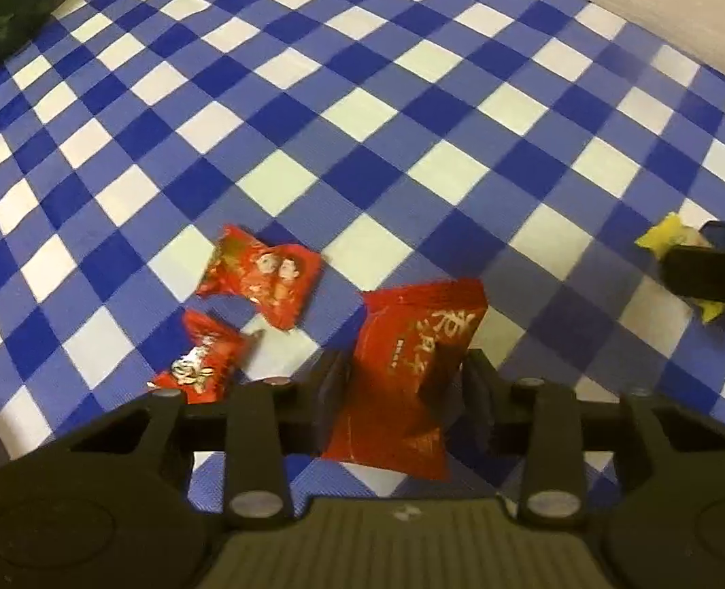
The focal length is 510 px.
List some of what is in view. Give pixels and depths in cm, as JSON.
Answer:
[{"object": "checked tablecloth", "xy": [351, 92], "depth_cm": 24.8}]

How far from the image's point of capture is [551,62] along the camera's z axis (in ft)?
0.826

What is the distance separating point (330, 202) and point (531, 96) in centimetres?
12.2

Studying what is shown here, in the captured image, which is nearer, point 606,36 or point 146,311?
point 146,311

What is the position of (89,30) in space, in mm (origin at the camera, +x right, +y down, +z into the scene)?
(-206, -184, 295)

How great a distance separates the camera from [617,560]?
0.049 m

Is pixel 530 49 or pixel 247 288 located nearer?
pixel 247 288

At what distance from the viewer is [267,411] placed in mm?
91

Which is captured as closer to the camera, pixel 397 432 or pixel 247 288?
pixel 397 432

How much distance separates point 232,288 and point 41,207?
13.5 centimetres

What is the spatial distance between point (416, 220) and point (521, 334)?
66 mm

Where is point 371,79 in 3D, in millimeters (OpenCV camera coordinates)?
(4, -113, 251)

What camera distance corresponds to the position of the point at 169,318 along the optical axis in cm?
20.2

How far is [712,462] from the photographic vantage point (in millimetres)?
61

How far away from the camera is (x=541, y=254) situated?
8.02 inches

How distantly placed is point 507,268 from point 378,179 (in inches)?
2.78

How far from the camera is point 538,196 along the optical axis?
215 mm

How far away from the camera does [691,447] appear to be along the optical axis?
0.073 m
